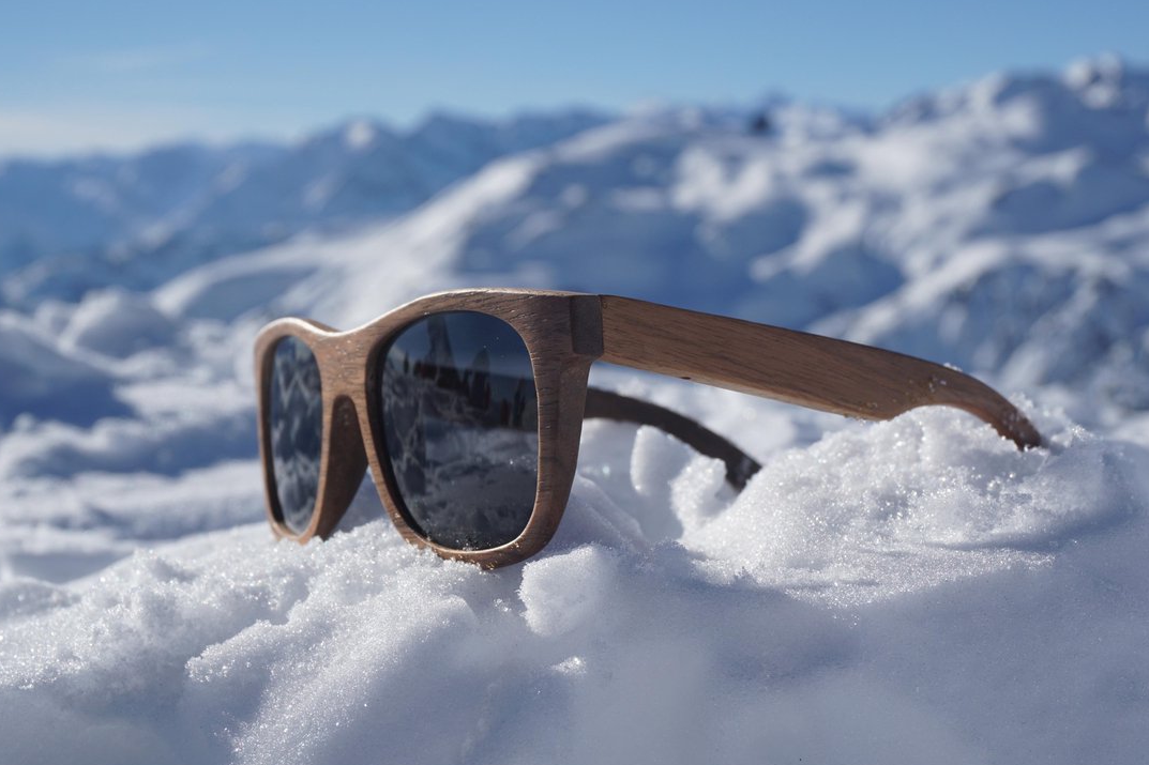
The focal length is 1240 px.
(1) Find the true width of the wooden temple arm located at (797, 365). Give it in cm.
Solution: Approximately 1.3 cm.
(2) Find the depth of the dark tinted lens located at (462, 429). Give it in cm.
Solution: That's 25.7 cm.
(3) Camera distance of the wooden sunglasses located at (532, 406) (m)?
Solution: 0.243 m.
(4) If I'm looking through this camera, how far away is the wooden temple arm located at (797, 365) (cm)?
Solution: Somewhere near 24.6 cm.
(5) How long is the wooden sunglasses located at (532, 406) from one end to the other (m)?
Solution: Somewhere around 0.151 m.
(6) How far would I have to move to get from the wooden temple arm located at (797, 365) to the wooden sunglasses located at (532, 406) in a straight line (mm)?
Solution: approx 53 mm
